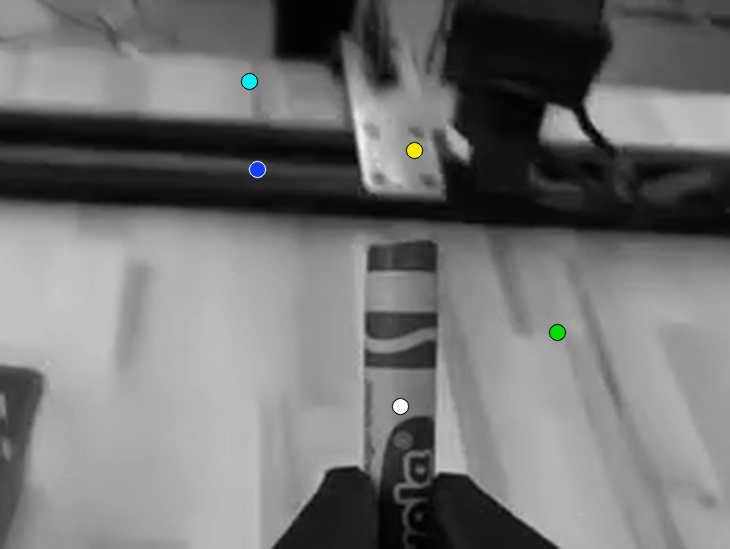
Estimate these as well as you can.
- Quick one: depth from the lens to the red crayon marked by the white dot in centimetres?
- The red crayon marked by the white dot sits about 9.8 cm away.
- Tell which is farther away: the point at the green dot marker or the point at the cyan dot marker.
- Looks like the point at the cyan dot marker.
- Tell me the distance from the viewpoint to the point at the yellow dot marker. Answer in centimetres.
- 58.9 cm.
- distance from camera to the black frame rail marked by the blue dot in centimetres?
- Roughly 56.7 cm from the viewpoint.
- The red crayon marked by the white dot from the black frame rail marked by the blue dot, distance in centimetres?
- 48.1 cm or so.
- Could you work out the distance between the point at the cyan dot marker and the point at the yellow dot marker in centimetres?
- The distance is about 14.6 cm.
